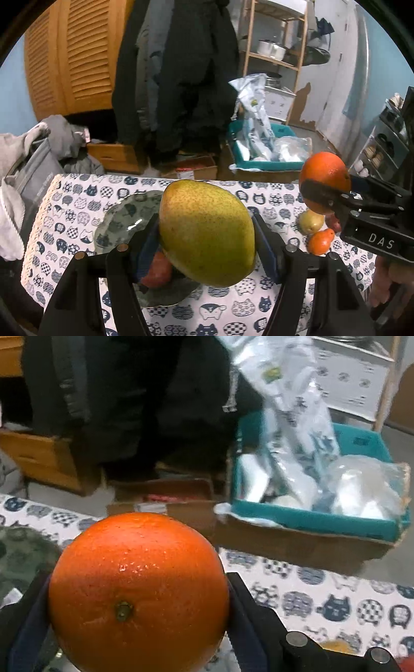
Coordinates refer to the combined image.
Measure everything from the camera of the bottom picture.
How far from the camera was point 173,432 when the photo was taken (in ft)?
2.159

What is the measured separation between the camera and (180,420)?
24.90 inches

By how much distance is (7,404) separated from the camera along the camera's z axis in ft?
2.856

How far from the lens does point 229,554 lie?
0.388 meters

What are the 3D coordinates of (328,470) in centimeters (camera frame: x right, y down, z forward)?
(22.7, -5.9, 53.9)

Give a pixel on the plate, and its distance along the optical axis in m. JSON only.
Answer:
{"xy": [0, 552], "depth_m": 0.378}

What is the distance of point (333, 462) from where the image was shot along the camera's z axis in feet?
1.750

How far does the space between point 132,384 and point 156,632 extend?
515mm

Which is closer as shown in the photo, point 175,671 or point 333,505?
point 175,671

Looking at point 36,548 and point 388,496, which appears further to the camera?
point 388,496

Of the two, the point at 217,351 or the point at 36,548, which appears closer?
the point at 36,548

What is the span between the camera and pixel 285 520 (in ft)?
1.681

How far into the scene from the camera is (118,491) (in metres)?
0.864

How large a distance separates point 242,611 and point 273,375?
0.447m

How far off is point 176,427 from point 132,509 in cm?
23.0

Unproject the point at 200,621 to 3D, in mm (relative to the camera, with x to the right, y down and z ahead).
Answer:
(-1, 35, 89)

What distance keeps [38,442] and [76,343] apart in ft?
1.481

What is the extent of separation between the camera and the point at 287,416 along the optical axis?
1.610ft
